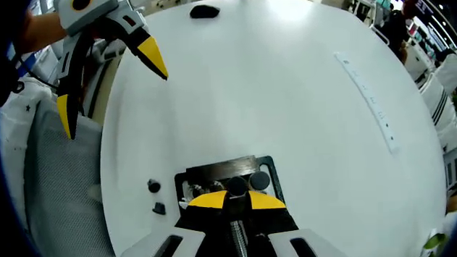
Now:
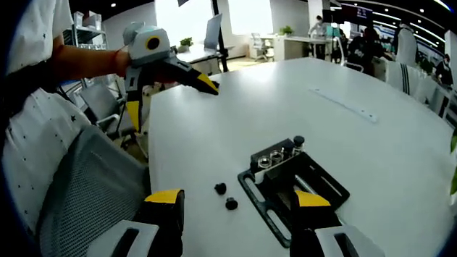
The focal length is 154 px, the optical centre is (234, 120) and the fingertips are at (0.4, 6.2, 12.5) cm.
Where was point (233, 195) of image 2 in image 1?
[165, 197]
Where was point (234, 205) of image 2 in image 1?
[162, 210]
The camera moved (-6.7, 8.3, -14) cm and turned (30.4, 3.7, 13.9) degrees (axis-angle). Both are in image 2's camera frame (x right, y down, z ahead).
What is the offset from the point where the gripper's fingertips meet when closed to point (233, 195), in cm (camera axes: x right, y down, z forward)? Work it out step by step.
Match in image 1: (165, 197)
Lens distortion: too large to triangulate
Estimated depth ≈ 23.1 cm
Right of the camera ≈ -0.1 cm
Down from the camera ≈ 12.1 cm
From the fingertips = (right, down, depth) - fingertips = (-0.1, 12.1, 23.1) - (0.4, 6.2, 12.5) = (-0.5, 5.9, 10.6) cm
Would closing now pinch that exact spot? no
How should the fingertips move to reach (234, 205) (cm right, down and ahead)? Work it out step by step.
Match in image 1: (162, 210)
Lens distortion: too large to triangulate
Estimated depth ≈ 20.6 cm
Right of the camera ≈ 0.1 cm
Down from the camera ≈ 12.7 cm
From the fingertips = (right, down, depth) - fingertips = (0.1, 12.7, 20.6) - (0.4, 6.2, 12.5) = (-0.3, 6.5, 8.1) cm
Would closing now pinch that exact spot? no
